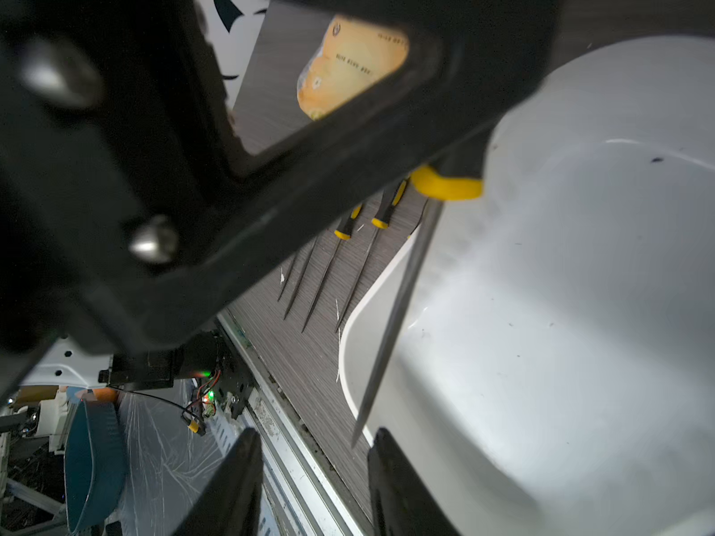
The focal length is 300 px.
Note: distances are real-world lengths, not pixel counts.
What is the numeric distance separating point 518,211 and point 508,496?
17.5 cm

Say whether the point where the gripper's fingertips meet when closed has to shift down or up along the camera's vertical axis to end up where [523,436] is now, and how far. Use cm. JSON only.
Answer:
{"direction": "down", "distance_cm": 4.9}

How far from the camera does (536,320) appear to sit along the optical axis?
0.694ft

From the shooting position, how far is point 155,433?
1.756 ft

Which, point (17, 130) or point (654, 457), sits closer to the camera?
point (17, 130)

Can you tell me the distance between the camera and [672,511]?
0.552 feet

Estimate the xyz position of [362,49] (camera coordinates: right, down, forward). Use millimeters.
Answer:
(2, -192, 287)

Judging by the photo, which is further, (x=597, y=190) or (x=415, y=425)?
(x=415, y=425)

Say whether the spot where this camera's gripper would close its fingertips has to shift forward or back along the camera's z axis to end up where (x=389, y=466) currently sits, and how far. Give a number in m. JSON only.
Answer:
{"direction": "back", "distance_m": 0.018}

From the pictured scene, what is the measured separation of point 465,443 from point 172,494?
50.5cm

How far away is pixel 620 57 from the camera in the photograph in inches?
6.08

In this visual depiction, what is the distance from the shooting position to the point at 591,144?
0.202m

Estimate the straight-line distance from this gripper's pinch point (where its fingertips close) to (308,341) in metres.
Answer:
0.251

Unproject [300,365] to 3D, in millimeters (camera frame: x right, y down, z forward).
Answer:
(-68, 105, 340)

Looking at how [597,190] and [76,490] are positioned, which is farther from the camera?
[76,490]

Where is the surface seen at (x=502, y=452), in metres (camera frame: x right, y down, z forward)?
(0.094, 0.113, 0.211)

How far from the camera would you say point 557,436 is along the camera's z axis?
195 millimetres

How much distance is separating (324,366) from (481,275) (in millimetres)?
179

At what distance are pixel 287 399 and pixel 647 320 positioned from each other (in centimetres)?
32.0

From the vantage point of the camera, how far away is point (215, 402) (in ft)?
1.375

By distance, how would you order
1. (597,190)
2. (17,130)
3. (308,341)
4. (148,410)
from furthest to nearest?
(148,410)
(308,341)
(597,190)
(17,130)

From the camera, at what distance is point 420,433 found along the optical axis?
0.767 feet

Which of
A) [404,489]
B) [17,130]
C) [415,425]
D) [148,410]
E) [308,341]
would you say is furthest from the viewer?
[148,410]

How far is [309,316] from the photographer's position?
343mm

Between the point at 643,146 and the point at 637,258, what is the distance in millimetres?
57

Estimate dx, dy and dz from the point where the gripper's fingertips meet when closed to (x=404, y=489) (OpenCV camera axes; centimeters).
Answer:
(2.2, -0.6, -2.6)

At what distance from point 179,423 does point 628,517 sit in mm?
559
